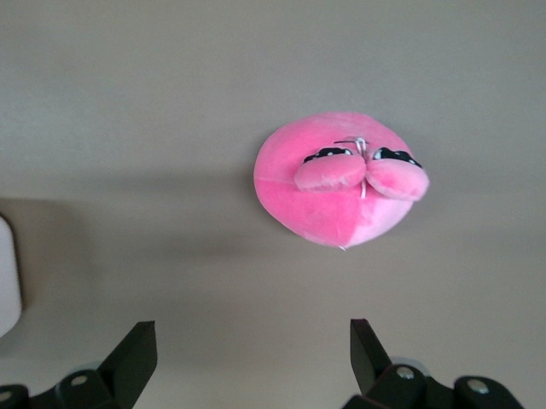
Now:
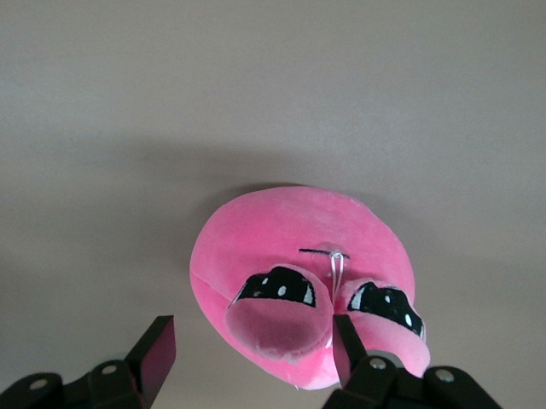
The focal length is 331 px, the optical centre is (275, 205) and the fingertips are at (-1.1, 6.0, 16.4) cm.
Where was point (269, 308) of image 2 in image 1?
[324, 160]
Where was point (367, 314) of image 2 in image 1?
[386, 159]
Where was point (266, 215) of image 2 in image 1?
[306, 127]
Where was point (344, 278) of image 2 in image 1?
[367, 152]
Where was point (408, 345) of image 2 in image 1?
[413, 170]
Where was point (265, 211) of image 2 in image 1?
[305, 126]
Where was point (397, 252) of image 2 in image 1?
[403, 143]
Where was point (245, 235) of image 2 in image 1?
[295, 141]
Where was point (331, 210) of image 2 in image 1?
[350, 120]
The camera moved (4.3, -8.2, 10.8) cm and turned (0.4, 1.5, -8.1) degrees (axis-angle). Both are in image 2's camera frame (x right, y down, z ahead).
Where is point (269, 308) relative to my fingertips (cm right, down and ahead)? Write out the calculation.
In image 1: (324, 160)
Lens distortion: small
Corrected for the turn = (324, 160) rotated by (-0.4, -1.5, 8.1) degrees = (321, 169)
Disparity in y = 169 − 308 = -139 px
Pixels from centre = 169 − 205 = -36 px
Depth = (focal length × move down − pixels from centre × move ahead) / disparity = (331 × (-8.2) − (-36) × 10.8) / (-139) = (-2714.2 − (-388.8)) / (-139) = -2325.4 / (-139) = 16.7 cm
Right of the camera = (x − centre x) × depth / focal length = (269 − 275) × 16.7 / 331 = -0.3 cm
Down from the camera = (y − centre y) × depth / focal length = (308 − 205) × 16.7 / 331 = 5.2 cm
Offset = (right, down, depth) − fingertips = (-0.3, 5.2, 16.7) − (-1.1, 6.0, 16.4) = (0.8, -0.8, 0.3) cm
If I closed now, would that point be between the fingertips? yes
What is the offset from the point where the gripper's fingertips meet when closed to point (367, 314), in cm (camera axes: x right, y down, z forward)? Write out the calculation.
In image 1: (386, 159)
Lens distortion: small
Corrected for the turn = (386, 159) rotated by (-0.4, -1.5, 8.1) degrees = (382, 177)
Disparity in y = 177 − 314 = -137 px
Pixels from centre = 177 − 205 = -28 px
Depth = (focal length × move down − pixels from centre × move ahead) / disparity = (331 × (-8.2) − (-28) × 10.8) / (-137) = (-2714.2 − (-302.4)) / (-137) = -2411.8 / (-137) = 17.6 cm
Right of the camera = (x − centre x) × depth / focal length = (367 − 275) × 17.6 / 331 = 4.9 cm
Down from the camera = (y − centre y) × depth / focal length = (314 − 205) × 17.6 / 331 = 5.8 cm
Offset = (right, down, depth) − fingertips = (4.9, 5.8, 17.6) − (-1.1, 6.0, 16.4) = (6.0, -0.2, 1.2) cm
If I closed now, would that point be between the fingertips? no
